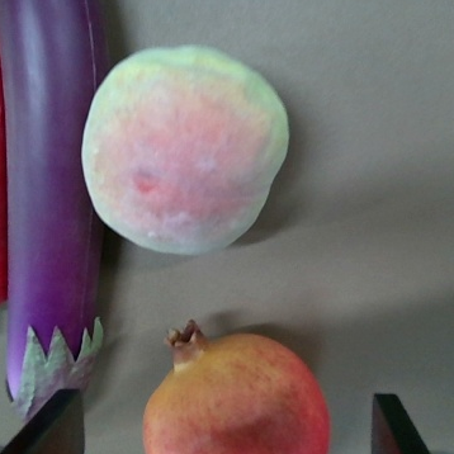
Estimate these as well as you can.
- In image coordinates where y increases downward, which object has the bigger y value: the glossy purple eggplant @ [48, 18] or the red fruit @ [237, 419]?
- The red fruit.
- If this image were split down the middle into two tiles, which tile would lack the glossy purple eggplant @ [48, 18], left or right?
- Right.
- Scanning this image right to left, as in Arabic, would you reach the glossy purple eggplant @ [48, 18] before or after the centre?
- After.
